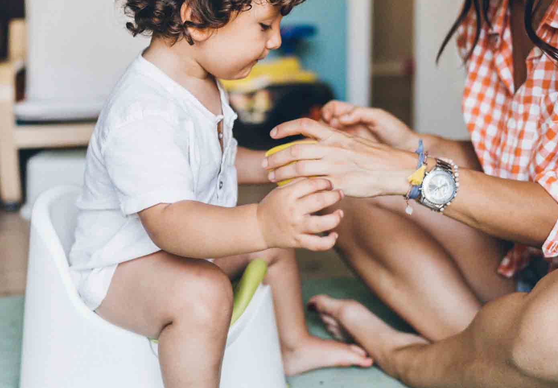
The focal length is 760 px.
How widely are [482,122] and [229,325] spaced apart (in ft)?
1.81

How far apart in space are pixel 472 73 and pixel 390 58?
151 inches

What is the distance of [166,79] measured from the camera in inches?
39.6

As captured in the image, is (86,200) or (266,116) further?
(266,116)

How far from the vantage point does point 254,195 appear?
2.33 m

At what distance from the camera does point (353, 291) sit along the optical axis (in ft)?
5.24

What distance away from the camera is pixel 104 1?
91.5 inches

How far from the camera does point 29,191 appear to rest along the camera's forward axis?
7.15ft

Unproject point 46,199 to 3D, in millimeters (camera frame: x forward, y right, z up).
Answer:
(1171, -354, -7)

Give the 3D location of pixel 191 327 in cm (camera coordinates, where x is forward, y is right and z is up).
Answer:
(95, -11, -16)

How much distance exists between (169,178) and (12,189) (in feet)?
4.93

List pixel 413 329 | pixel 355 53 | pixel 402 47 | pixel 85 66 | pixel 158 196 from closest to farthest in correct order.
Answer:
pixel 158 196 < pixel 413 329 < pixel 85 66 < pixel 355 53 < pixel 402 47

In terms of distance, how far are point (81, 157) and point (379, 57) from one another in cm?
325

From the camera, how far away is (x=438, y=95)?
2393 mm

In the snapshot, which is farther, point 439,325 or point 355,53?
point 355,53

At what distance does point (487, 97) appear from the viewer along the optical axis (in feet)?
4.16

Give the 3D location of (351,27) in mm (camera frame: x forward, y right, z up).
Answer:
(2884, 277, 631)

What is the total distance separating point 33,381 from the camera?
1.10m

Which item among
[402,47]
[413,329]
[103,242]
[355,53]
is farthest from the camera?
[402,47]

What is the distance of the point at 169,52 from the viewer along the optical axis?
1.03m

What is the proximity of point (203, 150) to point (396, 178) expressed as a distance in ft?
0.86

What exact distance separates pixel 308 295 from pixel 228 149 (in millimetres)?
561

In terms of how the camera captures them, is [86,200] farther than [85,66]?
No
